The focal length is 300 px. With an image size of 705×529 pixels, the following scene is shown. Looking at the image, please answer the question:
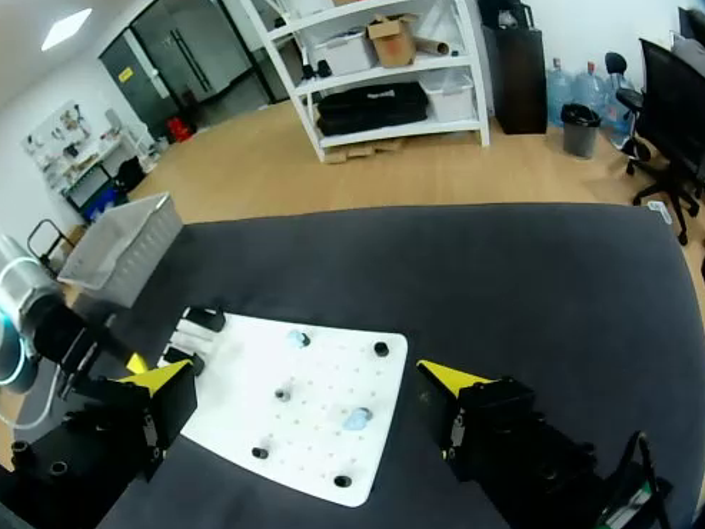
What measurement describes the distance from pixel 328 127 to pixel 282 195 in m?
0.565

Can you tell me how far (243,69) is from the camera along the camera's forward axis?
10.142 ft

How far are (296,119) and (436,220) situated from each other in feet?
9.495

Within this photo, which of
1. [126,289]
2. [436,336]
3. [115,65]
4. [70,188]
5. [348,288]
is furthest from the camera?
[115,65]

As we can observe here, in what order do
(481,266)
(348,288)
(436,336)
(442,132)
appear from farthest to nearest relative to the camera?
1. (442,132)
2. (348,288)
3. (481,266)
4. (436,336)

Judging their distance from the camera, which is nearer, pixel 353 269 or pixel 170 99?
pixel 353 269

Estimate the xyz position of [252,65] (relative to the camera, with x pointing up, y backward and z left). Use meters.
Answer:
(2.490, -3.014, 1.167)

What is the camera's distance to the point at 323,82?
5.124 ft

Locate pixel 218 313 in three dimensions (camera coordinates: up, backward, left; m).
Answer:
(-0.058, -0.324, 0.154)

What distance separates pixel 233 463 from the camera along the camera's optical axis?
0.228 m

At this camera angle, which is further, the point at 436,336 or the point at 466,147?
the point at 466,147

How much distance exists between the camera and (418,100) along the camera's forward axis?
1658 mm

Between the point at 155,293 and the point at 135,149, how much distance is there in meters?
4.338

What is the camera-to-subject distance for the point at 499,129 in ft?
5.727

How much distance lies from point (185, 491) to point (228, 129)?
4003 millimetres

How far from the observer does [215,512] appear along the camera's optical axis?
0.193m

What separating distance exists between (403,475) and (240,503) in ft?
0.492

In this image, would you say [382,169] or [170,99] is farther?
[170,99]

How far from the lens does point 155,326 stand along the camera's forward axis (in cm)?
38.1

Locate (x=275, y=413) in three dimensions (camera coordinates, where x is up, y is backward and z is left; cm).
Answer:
(-14.0, -25.2, 6.9)

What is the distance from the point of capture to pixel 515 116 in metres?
1.572

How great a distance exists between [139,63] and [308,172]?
347.2 centimetres

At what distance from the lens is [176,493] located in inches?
8.19
